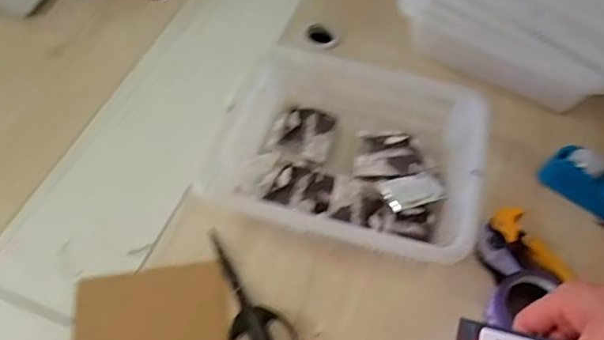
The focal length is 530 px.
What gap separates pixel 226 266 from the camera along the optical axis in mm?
705

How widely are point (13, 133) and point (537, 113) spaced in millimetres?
850

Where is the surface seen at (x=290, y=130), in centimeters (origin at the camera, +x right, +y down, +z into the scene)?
(-1.7, -6.0, 81.1)

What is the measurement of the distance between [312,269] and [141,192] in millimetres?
258

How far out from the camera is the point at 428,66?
929mm

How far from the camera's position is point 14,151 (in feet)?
2.75

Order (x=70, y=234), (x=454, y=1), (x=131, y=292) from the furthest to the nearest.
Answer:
(x=454, y=1) > (x=70, y=234) > (x=131, y=292)

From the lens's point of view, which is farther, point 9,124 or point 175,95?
point 9,124

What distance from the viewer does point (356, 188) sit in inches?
28.65

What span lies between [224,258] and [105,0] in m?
0.57

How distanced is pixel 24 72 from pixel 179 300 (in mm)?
521

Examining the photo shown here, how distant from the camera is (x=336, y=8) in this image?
3.327 ft

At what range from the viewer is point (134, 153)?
0.73 meters

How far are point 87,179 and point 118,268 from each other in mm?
128

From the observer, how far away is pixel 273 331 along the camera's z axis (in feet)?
2.15

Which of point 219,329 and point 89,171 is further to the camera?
point 89,171

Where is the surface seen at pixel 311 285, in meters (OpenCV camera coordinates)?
(0.012, 0.150, 0.694)

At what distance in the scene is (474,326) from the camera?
46.1 centimetres

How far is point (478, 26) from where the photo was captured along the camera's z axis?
0.79 meters

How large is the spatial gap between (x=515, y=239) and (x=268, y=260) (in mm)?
317

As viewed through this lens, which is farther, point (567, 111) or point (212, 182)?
point (567, 111)

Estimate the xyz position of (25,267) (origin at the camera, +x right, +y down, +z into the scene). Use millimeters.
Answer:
(-358, 126, 696)

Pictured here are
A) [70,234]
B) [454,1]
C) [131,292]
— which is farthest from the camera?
[454,1]
